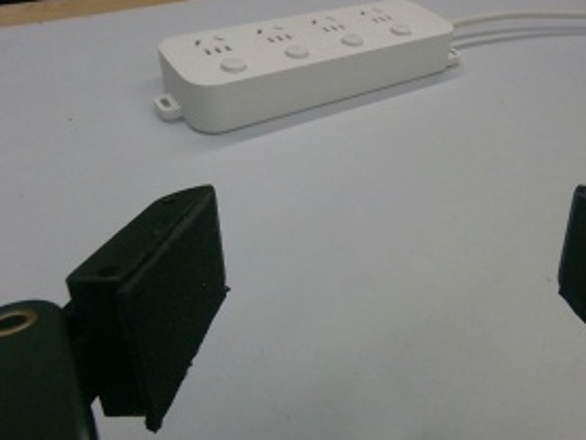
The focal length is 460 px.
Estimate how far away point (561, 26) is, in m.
0.450
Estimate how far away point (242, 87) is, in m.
0.258
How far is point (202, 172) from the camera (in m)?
0.247
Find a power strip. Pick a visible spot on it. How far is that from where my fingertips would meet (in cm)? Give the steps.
Where the fingertips would meet: at (380, 213), depth ≈ 10.8 cm
Power strip: at (248, 72), depth ≈ 26.0 cm
Ahead = object depth − fingertip depth = 26.0 − 10.8 = 15.2 cm
Right of the fingertips ≈ -6.8 cm
Down from the fingertips ≈ -8.6 cm
Distance = √(ahead² + right² + down²) = √(15.2² + (-6.8)² + (-8.6)²) = 18.7 cm
